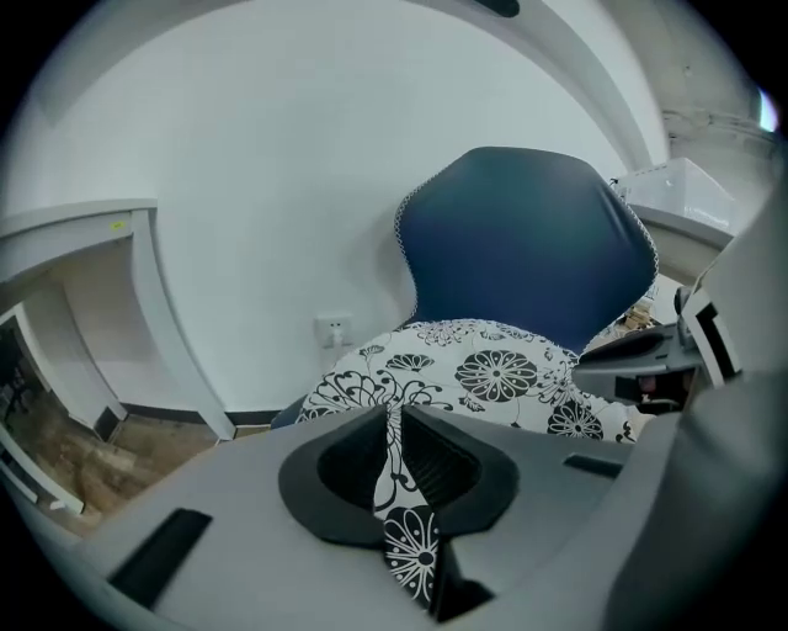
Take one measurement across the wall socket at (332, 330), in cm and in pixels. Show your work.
Real span: about 8.9 cm
Endpoints: (315, 332), (351, 328)
Apparent span = sqrt((351 - 315)^2 + (332 - 328)^2) = 36 px
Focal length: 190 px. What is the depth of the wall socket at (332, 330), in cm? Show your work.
Distance = focal length * real span / apparent span = 190 * 8.9 / 36 = 47.0 cm
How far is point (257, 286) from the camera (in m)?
0.36
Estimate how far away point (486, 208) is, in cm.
28.9
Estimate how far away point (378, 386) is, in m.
0.20
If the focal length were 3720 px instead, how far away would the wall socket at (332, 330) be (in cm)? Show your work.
Distance = focal length * real span / apparent span = 3720 * 8.9 / 36 = 919.7 cm
